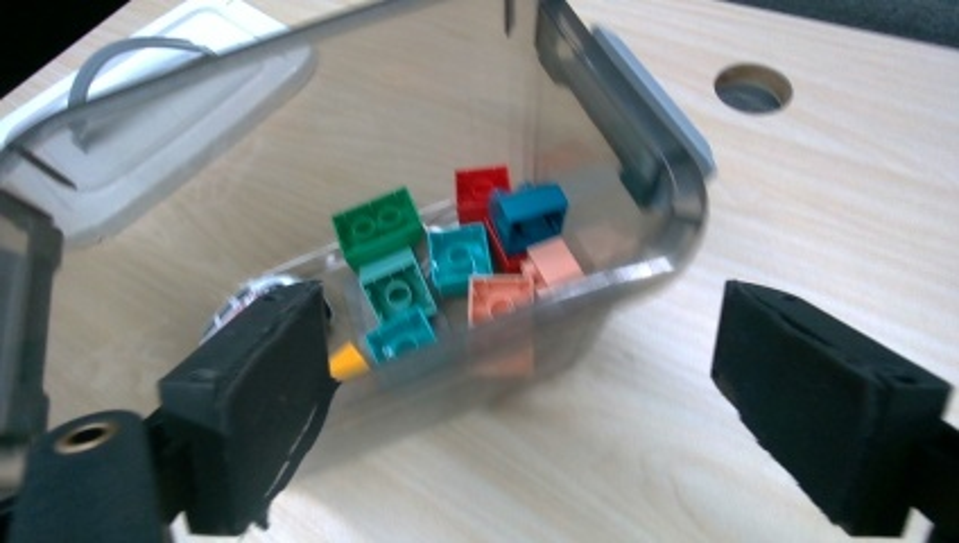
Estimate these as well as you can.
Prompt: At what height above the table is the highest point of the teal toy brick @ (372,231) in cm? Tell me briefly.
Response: Its top is 2.9 cm up.

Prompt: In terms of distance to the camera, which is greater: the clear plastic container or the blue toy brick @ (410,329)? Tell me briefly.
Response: The blue toy brick is more distant.

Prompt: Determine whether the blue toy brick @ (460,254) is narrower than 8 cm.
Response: Yep

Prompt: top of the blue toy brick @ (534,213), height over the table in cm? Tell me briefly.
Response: It reaches 5.1 cm.

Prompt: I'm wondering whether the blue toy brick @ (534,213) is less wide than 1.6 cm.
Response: Nope

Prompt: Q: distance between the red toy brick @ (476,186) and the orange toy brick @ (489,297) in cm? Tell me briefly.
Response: Approximately 7.2 cm.

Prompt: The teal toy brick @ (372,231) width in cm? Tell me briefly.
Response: About 4.8 cm, judging by the image.

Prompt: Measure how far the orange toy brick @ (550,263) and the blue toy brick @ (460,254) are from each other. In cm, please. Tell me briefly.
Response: About 5.1 cm.

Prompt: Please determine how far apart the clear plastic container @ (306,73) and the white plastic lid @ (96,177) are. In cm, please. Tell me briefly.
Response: They're about 10.4 cm apart.

